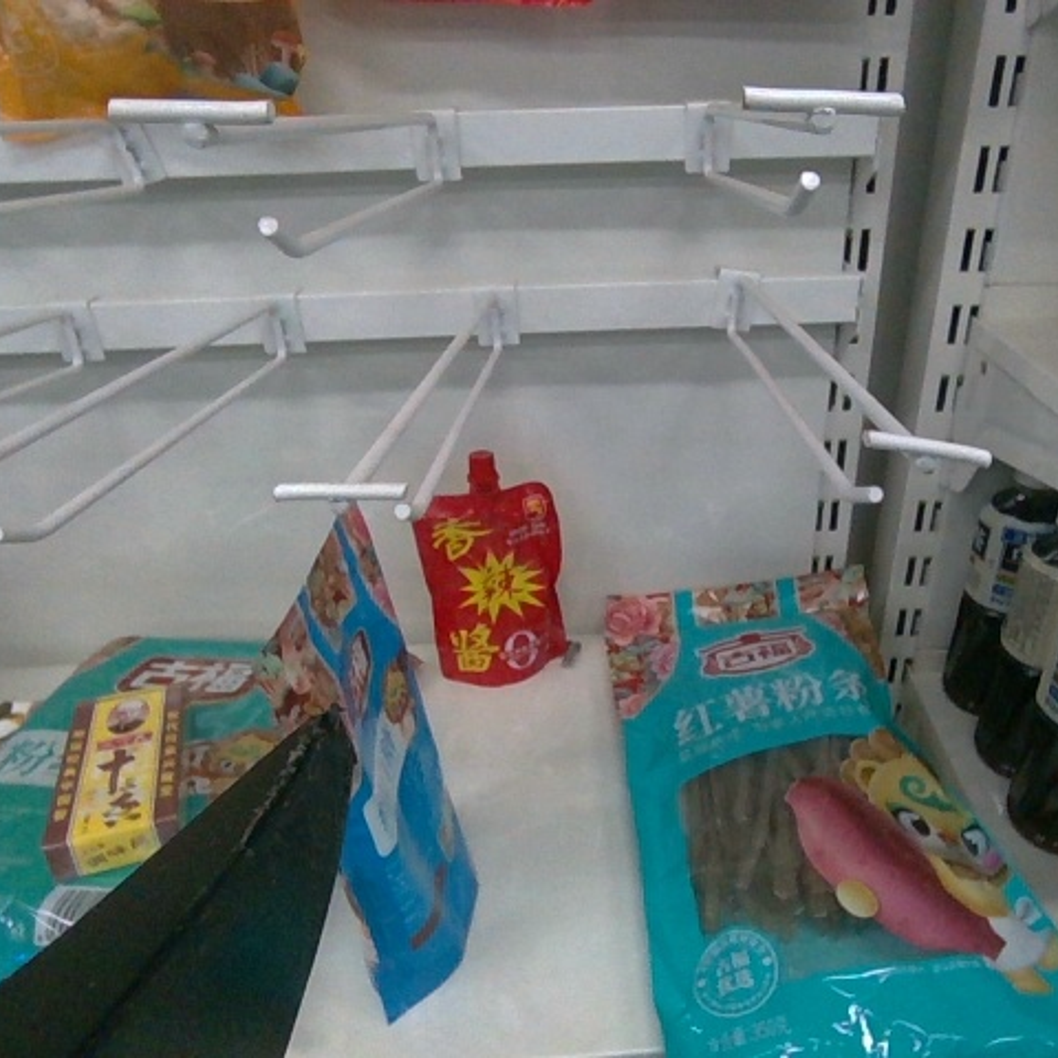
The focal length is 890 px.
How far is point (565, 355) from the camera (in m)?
0.58
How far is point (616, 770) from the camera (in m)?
0.57
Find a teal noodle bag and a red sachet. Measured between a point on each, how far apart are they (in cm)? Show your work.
Teal noodle bag: pixel (832, 818), depth: about 46.3 cm
Red sachet: pixel (490, 598), depth: about 61.4 cm
Offset across the image: about 22.9 cm
Depth offset = 61.4 - 46.3 = 15.1 cm
Distance = sqrt(offset across the image^2 + depth offset^2) = sqrt(22.9^2 + 15.1^2) = 27.4 cm
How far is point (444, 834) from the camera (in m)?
0.45
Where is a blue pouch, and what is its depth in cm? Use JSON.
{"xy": [393, 772], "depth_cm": 40.8}
